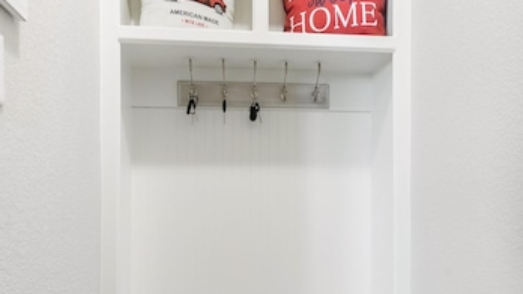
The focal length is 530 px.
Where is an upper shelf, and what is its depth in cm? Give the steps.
Position in the image: (256, 50)
Edge pixels: (120, 41), (391, 53)
Size in the image = √((391 − 120)² + (53 − 41)²) = 271 px
Actual size ≈ 86.7 cm
Depth = focal length × actual size / size in the image = 530 × 86.7 / 271 = 169.6 cm
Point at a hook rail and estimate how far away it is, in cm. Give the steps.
Position in the image: (247, 98)
Edge pixels: (176, 93), (329, 96)
Size in the image = √((329 − 176)² + (96 − 93)²) = 153 px
Actual size ≈ 55.8 cm
Depth = focal length × actual size / size in the image = 530 × 55.8 / 153 = 193.3 cm
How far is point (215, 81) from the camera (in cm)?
191.1
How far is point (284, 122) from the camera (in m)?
1.976
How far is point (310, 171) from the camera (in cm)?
199.5
